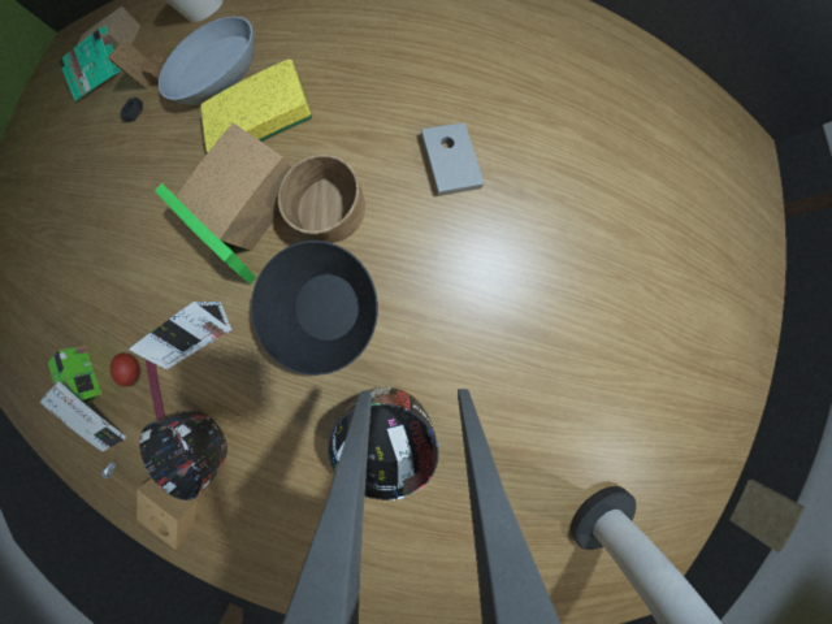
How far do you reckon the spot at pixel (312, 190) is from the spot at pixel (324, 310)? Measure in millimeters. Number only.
114
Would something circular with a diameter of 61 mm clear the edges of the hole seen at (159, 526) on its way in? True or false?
False
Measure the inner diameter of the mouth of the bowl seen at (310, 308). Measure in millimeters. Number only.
101
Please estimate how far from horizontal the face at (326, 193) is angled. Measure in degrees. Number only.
0
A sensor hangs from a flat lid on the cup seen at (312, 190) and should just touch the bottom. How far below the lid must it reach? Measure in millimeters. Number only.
45
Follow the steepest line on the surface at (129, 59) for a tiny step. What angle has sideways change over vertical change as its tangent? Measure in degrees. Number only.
0
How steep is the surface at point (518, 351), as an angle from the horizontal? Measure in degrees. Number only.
0
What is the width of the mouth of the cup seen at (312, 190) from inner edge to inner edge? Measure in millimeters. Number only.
64
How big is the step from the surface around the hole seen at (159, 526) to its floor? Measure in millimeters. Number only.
9
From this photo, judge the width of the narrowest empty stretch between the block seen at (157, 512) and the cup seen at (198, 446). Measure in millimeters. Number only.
55
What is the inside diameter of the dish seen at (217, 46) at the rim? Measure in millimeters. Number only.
131
